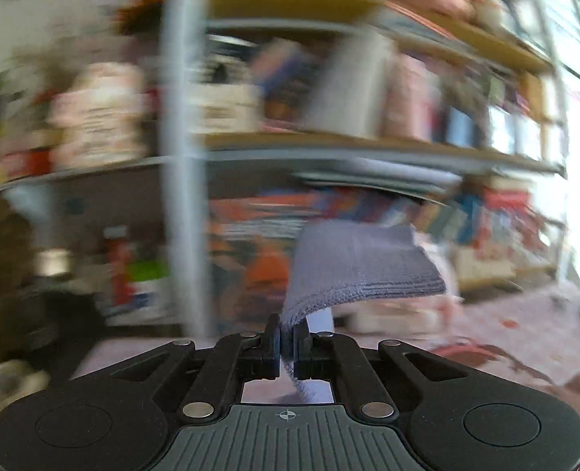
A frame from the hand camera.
farther from viewpoint the surface at [385, 67] vs the surface at [528, 81] = surface at [528, 81]
the surface at [385, 67] to the surface at [420, 322] straight line (centimeters) = 45
the surface at [273, 243] z distance from camera (centimeters) = 47
the surface at [48, 130] camera depth (centimeters) = 44
